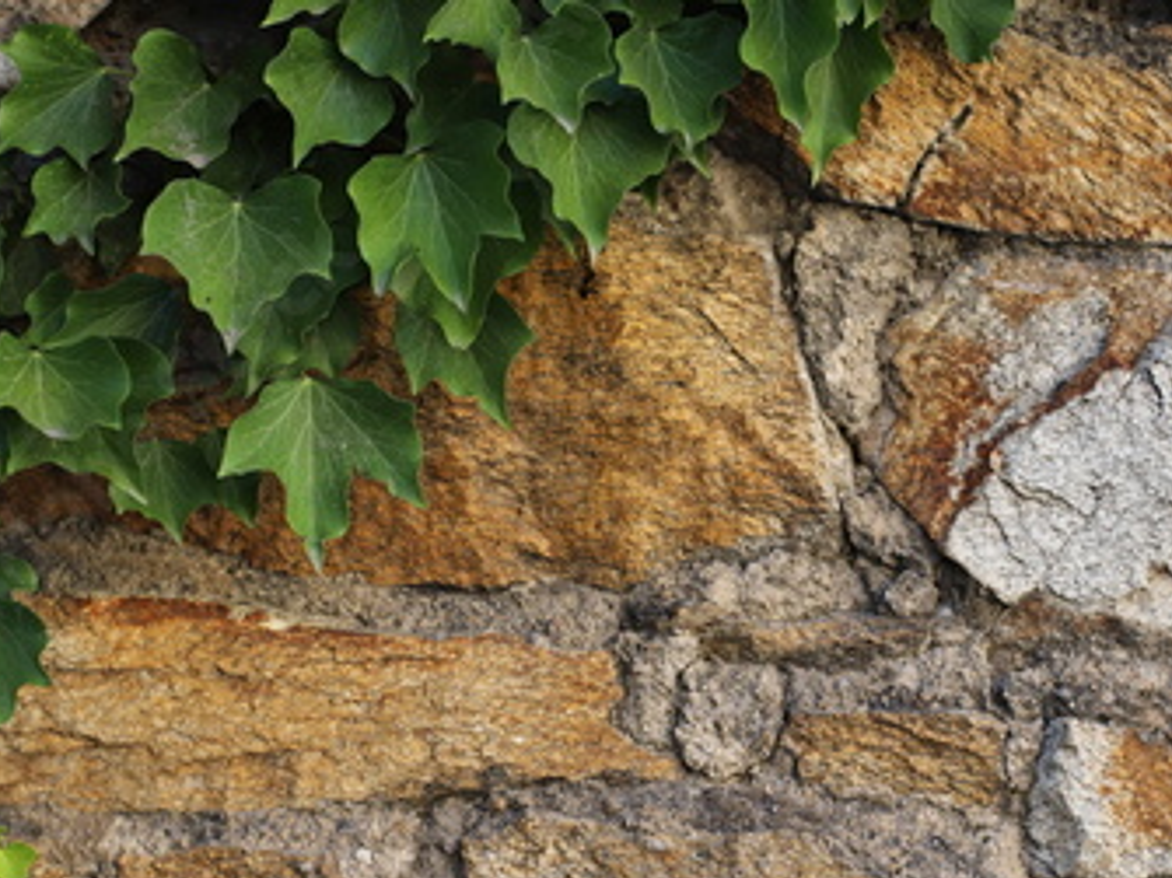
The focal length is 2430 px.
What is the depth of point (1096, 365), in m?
0.981
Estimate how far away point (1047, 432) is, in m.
0.981
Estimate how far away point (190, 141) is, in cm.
95.0
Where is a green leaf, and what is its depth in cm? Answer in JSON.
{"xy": [327, 449], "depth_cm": 95.6}
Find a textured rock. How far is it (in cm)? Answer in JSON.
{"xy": [253, 718], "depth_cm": 102.6}
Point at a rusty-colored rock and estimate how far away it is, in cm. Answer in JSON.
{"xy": [1037, 148], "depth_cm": 97.8}
